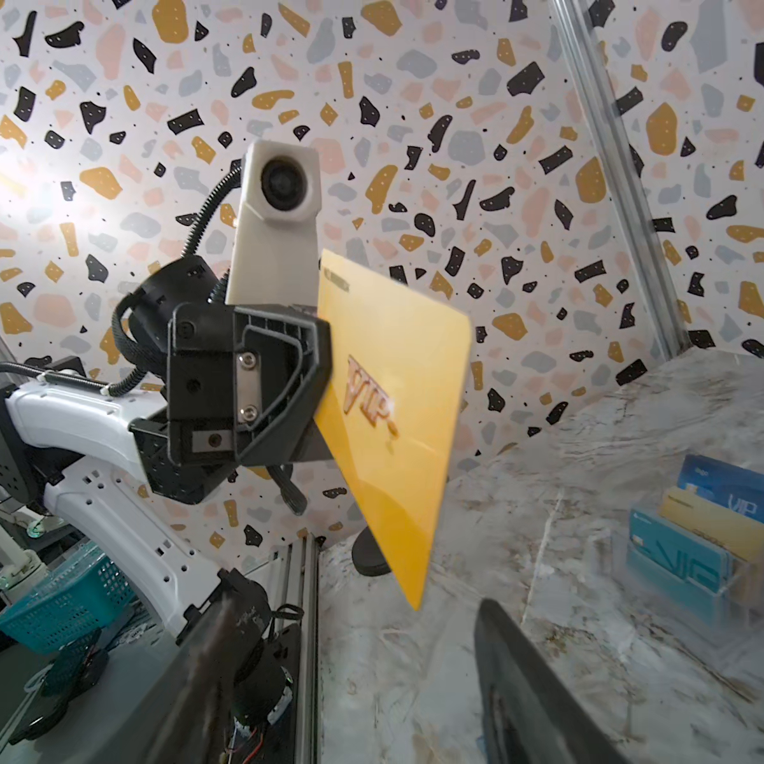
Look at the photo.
Q1. How far should the fingers shift up or down, in the wrist frame, to be in line with the gold card at (400,338)? Reply in plain English.
A1. Move 5.5 cm up.

Q2. How far is the gold card at (400,338) displaced sideways from the gripper fingers? Reply in plain English.
A2. From here, 0.9 cm to the right.

Q3. Forward gap along the approach axis between gripper tips and the gold card at (400,338)? Reply in plain English.
A3. The gold card at (400,338): 2.1 cm.

